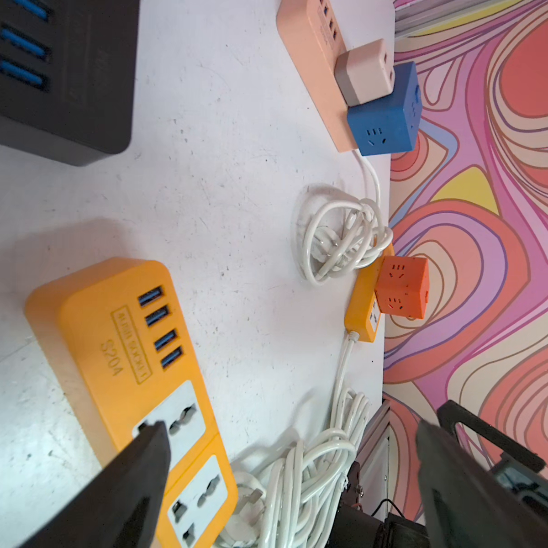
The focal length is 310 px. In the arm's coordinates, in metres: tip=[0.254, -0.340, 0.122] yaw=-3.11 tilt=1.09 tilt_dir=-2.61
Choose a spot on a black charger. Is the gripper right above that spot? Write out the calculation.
Black charger: pixel (39, 73)
Going straight down, the gripper lands at: (137, 388)
Error right in the picture: about -0.033 m
Error up in the picture: about 0.113 m
Picture right, in the arm's axes = (cos(yaw), sin(yaw)) = (cos(-3.11), sin(-3.11)) = (-1.000, -0.032)
Picture up, in the arm's axes = (-sin(yaw), cos(yaw)) = (0.032, -1.000)
Move = error right * picture right + error up * picture up = -0.033 * (-1.000, -0.032) + 0.113 * (0.032, -1.000) = (0.037, -0.112) m
Target = tip + move = (0.254, -0.340) + (0.037, -0.112) = (0.291, -0.452) m
Length of the move = sqrt(0.037^2 + (-0.112)^2) = 0.118 m
Lined up (within 0.02 m)? 0.118 >= 0.02, so no
